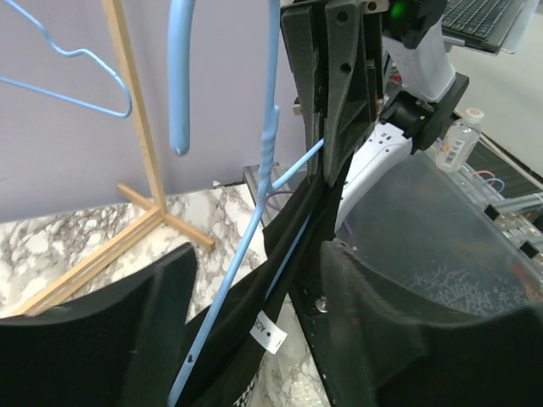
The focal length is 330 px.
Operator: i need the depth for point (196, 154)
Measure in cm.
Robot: 75
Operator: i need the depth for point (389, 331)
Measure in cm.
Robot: 6
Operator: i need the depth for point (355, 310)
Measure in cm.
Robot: 9
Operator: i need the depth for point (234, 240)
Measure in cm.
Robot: 67
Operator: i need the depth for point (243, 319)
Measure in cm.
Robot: 19
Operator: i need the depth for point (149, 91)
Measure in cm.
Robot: 62
